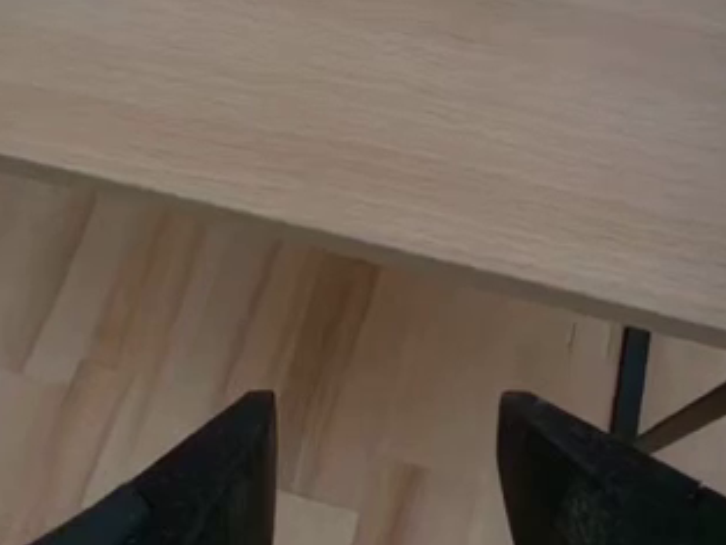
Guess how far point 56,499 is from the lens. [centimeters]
30.9 centimeters
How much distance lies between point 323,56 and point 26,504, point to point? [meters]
0.225 meters
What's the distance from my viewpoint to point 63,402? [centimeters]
32.6 centimeters
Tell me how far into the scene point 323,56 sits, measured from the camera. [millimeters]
222 millimeters
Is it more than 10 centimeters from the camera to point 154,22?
yes
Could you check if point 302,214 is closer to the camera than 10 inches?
yes
